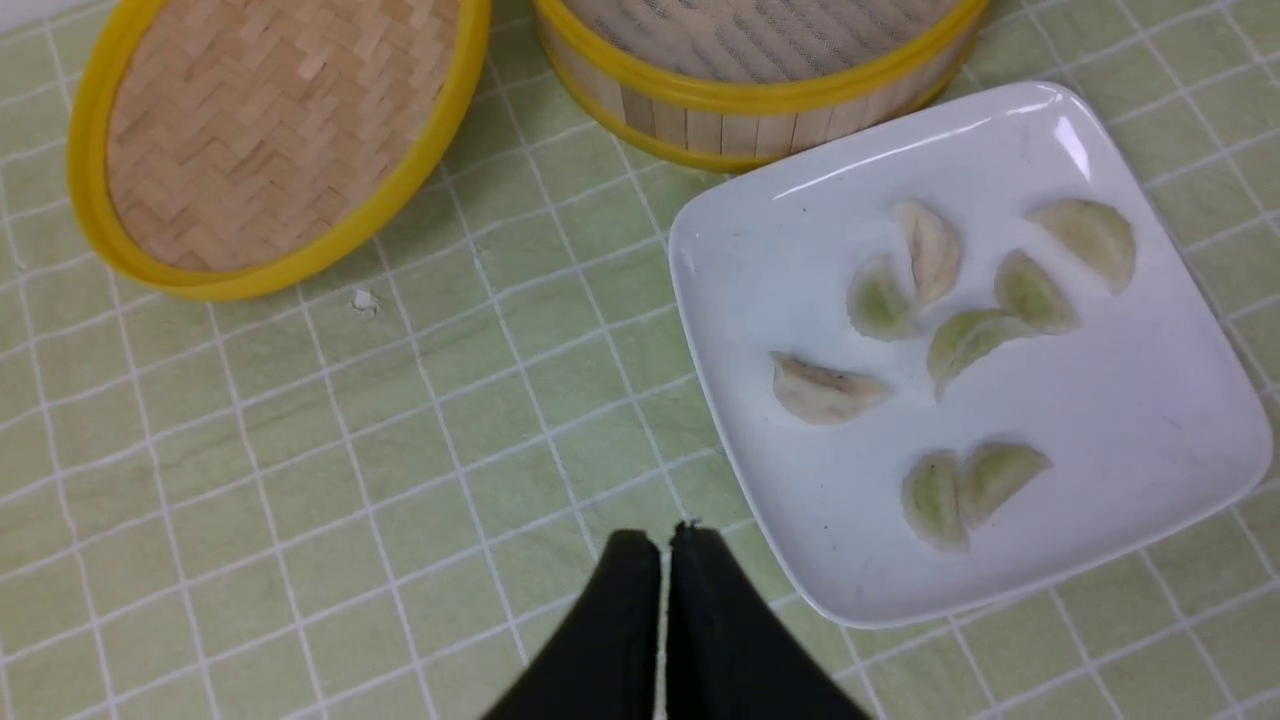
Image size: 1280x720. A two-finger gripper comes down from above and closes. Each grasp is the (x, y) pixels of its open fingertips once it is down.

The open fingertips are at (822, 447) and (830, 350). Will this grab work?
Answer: Yes

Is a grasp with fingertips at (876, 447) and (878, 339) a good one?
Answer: No

